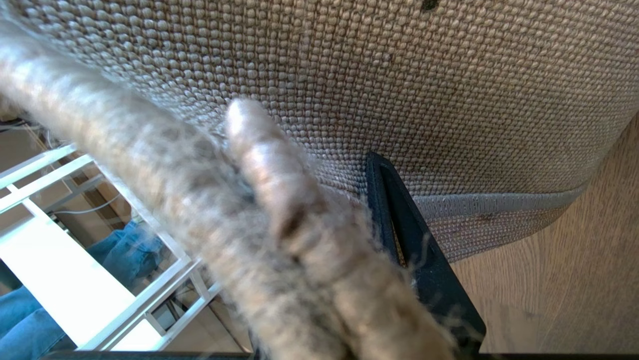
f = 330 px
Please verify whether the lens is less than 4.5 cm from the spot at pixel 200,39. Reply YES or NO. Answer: NO
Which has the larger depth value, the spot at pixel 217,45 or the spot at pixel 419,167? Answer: the spot at pixel 419,167
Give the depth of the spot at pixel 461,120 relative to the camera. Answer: 12.2 cm
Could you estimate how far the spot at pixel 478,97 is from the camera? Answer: 11.8 cm
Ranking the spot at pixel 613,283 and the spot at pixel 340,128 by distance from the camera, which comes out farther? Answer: the spot at pixel 613,283
